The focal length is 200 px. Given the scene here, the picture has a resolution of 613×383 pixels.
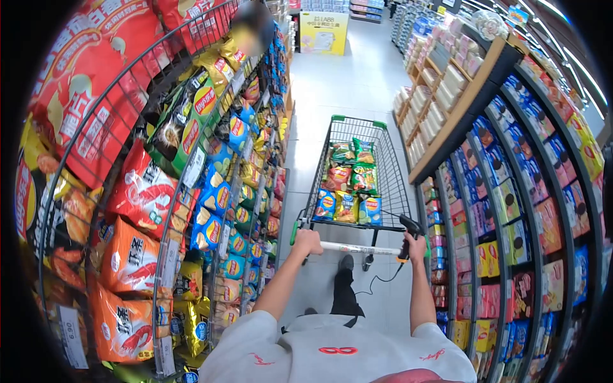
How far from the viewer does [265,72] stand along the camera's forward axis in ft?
2.93

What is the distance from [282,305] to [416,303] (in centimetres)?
37.5

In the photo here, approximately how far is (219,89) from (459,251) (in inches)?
65.75

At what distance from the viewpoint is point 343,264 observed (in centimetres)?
144.8

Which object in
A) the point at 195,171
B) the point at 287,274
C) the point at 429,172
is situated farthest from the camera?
the point at 429,172

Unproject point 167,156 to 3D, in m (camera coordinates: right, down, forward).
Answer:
(-0.294, -0.072, 0.298)

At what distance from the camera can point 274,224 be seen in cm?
139.9

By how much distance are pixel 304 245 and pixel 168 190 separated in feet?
1.31

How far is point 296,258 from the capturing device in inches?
20.09

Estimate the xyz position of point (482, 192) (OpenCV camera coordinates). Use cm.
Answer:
(105.3, -0.1, 93.5)

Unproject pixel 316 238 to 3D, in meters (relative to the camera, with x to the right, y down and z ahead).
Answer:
(-0.006, 0.150, 0.639)

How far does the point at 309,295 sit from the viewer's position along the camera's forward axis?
138.0 centimetres

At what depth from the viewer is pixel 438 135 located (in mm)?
1325

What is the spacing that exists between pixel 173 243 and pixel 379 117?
98.72 inches

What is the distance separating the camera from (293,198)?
5.693ft

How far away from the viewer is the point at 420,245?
58.4 centimetres

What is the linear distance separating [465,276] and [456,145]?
98.1 cm

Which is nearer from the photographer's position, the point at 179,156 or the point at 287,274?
the point at 179,156

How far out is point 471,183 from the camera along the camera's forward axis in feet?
3.46

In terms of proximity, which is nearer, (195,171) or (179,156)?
(179,156)

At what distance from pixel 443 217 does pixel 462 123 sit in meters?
0.80

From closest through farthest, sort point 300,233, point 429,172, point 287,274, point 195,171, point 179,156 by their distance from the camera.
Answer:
point 179,156 → point 195,171 → point 287,274 → point 300,233 → point 429,172

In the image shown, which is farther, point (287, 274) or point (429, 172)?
point (429, 172)
